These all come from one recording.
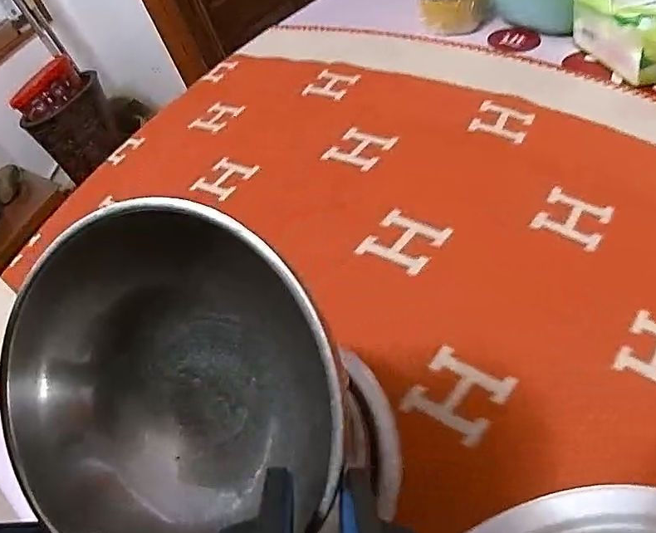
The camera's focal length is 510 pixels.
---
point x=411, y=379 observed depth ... 26.3 cm.
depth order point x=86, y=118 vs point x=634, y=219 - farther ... Point x=86, y=118.
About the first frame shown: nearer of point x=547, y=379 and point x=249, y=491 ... Point x=249, y=491.
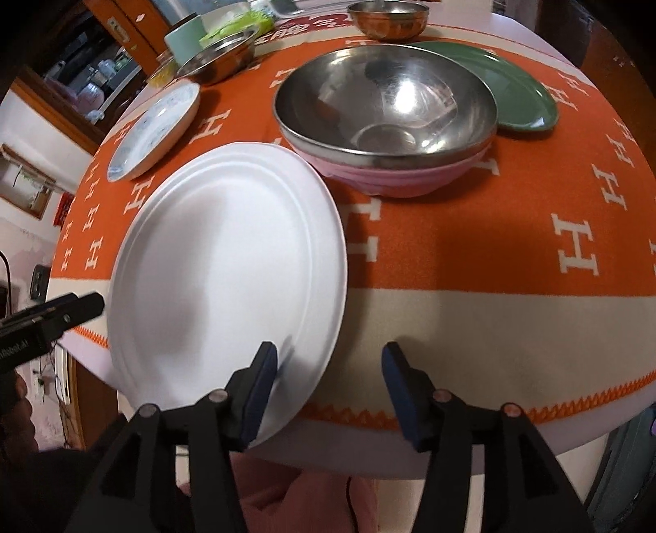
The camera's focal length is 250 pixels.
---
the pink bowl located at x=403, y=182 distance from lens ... 9.9 cm.
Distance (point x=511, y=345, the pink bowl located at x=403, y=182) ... 10.7 cm.
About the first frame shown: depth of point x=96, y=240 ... 13.8 cm.
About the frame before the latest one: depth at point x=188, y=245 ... 14.4 cm.
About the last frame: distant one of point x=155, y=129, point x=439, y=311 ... Point x=155, y=129.
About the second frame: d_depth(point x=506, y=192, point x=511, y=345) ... 2.1 cm.
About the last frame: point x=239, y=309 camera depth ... 15.0 cm.
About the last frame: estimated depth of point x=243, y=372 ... 9.3 cm.
